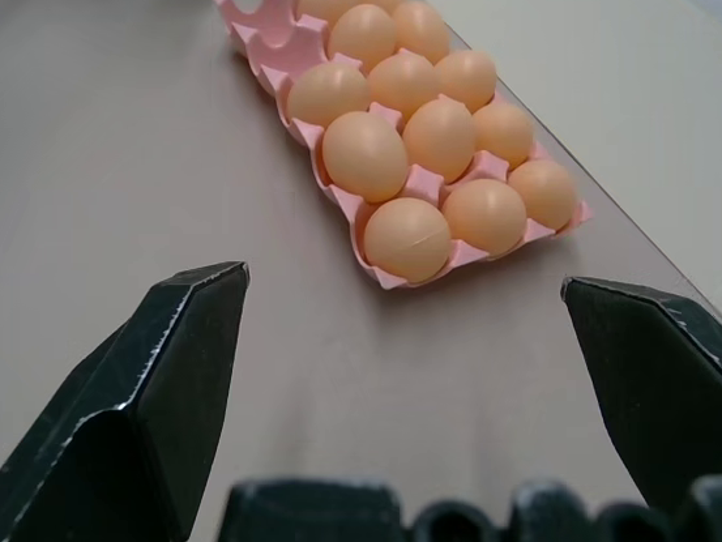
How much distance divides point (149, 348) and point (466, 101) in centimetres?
28.0

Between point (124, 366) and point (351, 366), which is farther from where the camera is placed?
point (351, 366)

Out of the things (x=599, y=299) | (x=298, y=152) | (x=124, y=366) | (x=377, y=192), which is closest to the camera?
(x=124, y=366)

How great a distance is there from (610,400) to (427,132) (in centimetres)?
20.2

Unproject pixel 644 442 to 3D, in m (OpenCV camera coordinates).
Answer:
(0.042, 0.026, 0.076)

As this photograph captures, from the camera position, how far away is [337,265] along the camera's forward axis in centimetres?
25.5

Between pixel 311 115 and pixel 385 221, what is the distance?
0.245 ft

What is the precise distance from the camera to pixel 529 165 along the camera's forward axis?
273mm

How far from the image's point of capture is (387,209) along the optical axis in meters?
0.234

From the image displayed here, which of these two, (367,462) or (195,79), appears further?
(195,79)

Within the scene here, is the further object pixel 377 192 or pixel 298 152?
pixel 298 152

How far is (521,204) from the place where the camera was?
0.816 ft

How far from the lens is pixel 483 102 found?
12.22 inches

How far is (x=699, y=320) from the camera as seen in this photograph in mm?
69

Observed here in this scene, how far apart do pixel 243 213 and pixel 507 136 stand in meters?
0.148

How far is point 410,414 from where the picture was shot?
8.45 inches

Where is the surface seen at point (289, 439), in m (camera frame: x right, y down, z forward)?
(-0.027, 0.064, 0.198)

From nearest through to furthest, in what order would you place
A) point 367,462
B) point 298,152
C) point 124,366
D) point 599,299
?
point 124,366 → point 599,299 → point 367,462 → point 298,152

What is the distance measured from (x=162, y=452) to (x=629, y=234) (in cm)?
32.1

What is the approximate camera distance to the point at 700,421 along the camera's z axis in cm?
6.5

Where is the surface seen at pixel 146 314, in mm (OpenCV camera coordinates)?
(-28, 6, 69)

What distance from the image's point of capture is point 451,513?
5.5 centimetres
